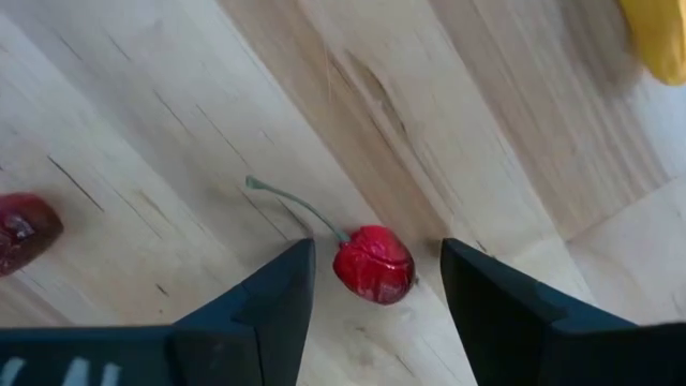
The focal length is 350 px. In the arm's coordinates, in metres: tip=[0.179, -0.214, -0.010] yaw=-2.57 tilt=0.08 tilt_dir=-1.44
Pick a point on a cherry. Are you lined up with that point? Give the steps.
Cherry: at (373, 264)
Where the gripper would land: (382, 254)
Offset right in the image ~ -0.004 m
Offset up in the image ~ 0.001 m
Image right, in the arm's axes = (cos(yaw), sin(yaw)) = (cos(-2.57), sin(-2.57)) = (-0.841, -0.541)
Image up, in the arm's axes = (-sin(yaw), cos(yaw)) = (0.541, -0.841)
Move = offset right * image right + offset up * image up = -0.004 * (-0.841, -0.541) + 0.001 * (0.541, -0.841) = (0.004, 0.001) m
New position = tip + move = (0.179, -0.214) + (0.004, 0.001) = (0.183, -0.213) m
Distance to move = sqrt(0.004**2 + 0.001**2) = 0.004 m
Lined up (within 0.02 m)? 0.004 < 0.02, so yes
